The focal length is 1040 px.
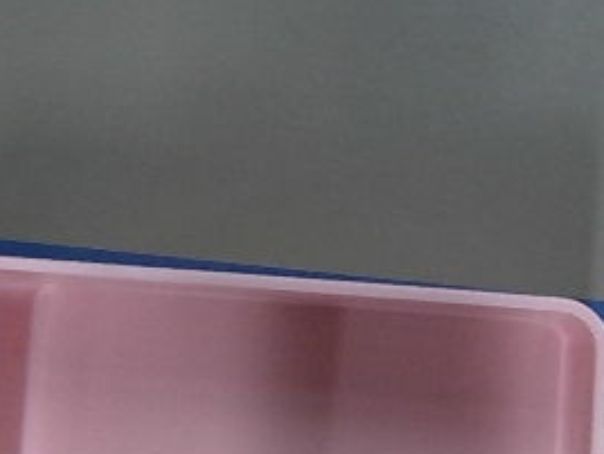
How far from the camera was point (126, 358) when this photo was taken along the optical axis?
44.5 cm

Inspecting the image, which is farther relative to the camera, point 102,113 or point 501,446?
point 102,113

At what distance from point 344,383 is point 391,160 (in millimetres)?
93

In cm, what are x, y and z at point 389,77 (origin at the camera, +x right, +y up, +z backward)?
(3.6, 6.2, -42.8)

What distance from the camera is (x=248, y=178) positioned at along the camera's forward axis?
1.442 ft

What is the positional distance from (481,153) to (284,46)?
0.311 feet

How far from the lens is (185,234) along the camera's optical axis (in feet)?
1.46

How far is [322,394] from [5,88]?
190 millimetres

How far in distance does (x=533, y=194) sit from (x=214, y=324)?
14.2 centimetres

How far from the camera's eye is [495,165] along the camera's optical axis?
0.41 meters

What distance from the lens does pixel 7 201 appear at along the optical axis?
18.27 inches

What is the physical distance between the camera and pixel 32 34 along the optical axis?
1.527 ft

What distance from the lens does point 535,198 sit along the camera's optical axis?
1.348ft

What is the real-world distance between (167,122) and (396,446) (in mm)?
166

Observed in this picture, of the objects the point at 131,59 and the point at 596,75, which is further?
the point at 131,59

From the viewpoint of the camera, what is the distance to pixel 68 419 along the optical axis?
44.8 cm

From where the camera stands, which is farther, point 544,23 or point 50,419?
point 50,419

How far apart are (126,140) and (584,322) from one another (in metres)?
0.23

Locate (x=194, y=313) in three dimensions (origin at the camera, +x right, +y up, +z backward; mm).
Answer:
(-44, -36, -439)

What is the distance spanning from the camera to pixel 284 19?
17.30 inches

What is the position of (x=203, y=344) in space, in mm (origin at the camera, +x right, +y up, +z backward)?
(-40, -49, -438)
